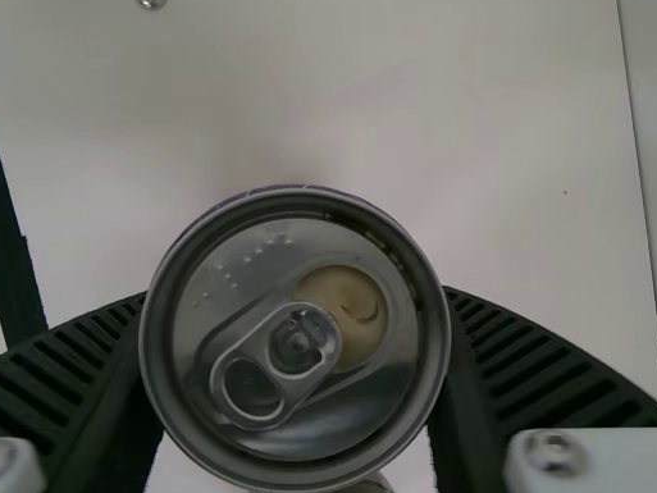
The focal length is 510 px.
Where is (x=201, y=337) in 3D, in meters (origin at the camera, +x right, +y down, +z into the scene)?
(-0.023, 0.016, 0.089)

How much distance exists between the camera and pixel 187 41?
22.8 cm

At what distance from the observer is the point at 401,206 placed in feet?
0.793

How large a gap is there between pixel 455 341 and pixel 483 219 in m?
0.162

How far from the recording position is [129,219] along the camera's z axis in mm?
228

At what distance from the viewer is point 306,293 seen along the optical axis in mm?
90

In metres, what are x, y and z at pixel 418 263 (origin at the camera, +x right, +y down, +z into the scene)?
(0.016, 0.003, 0.091)

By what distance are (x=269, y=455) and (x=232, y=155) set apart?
6.61 inches

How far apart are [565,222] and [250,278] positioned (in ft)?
0.690

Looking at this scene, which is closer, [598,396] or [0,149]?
[598,396]

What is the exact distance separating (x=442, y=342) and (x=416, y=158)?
0.539ft

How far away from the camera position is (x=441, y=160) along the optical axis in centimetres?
24.3

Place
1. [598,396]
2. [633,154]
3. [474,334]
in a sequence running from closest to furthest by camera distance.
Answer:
1. [598,396]
2. [474,334]
3. [633,154]

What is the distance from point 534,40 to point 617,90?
0.165 ft

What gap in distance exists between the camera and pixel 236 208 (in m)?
0.089

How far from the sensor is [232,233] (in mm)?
90

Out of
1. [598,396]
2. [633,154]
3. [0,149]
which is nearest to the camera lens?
[598,396]

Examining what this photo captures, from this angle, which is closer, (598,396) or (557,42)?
(598,396)

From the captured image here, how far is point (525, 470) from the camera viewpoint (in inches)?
2.36

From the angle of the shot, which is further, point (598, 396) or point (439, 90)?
point (439, 90)

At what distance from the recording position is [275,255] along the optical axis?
91 mm

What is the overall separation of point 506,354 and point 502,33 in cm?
20.3

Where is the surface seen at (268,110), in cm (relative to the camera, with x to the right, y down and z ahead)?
(-2.7, -6.2, 23.3)
